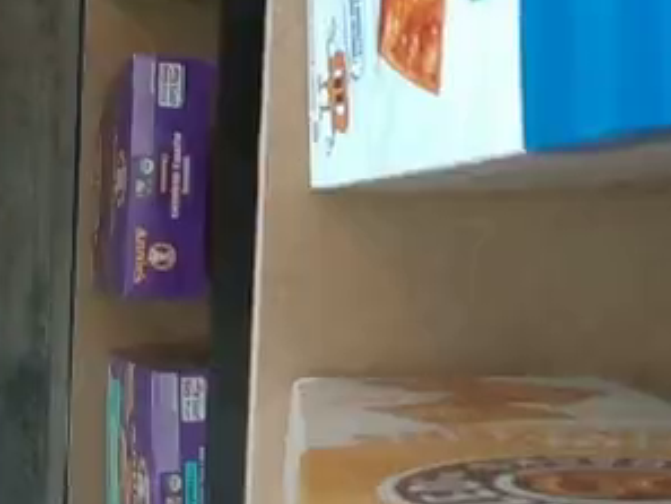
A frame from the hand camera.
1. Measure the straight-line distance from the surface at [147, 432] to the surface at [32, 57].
368 millimeters
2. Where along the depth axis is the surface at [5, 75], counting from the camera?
It's roughly 1020 millimeters from the lens.
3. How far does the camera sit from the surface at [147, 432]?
784 millimeters from the camera.
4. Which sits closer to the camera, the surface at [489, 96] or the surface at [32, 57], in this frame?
The surface at [489, 96] is nearer the lens.
